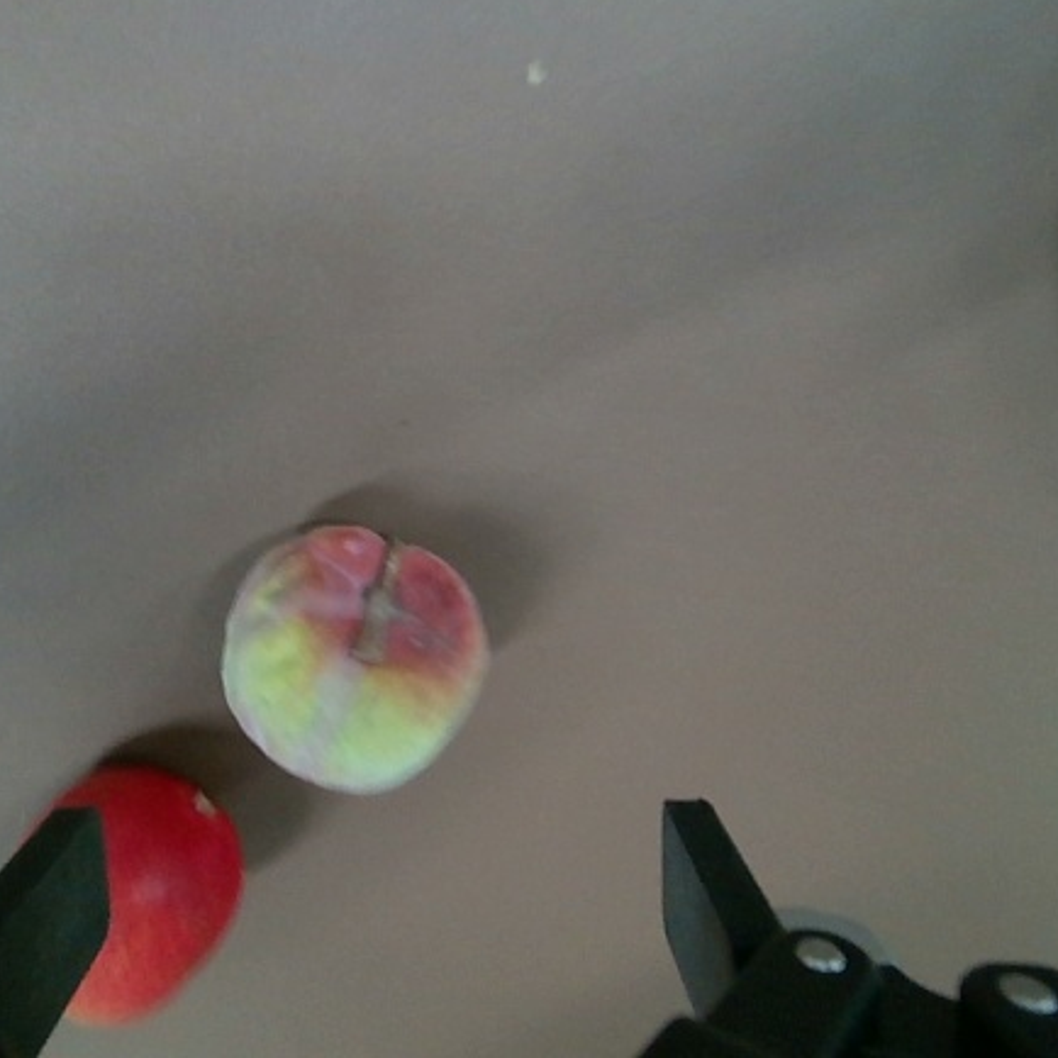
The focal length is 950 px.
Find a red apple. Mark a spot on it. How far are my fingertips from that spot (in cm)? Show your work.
Where the fingertips would meet: pixel (385, 820), depth ≈ 16.4 cm
Red apple: pixel (149, 886), depth ≈ 28.7 cm
Ahead = object depth − fingertip depth = 28.7 − 16.4 = 12.3 cm
Right of the fingertips ≈ -8.0 cm
Down from the fingertips ≈ 6.5 cm
Distance = √(ahead² + right² + down²) = √(12.3² + (-8.0)² + 6.5²) = 16.0 cm
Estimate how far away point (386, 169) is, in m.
0.259
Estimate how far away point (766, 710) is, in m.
0.346
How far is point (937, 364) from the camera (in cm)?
29.4
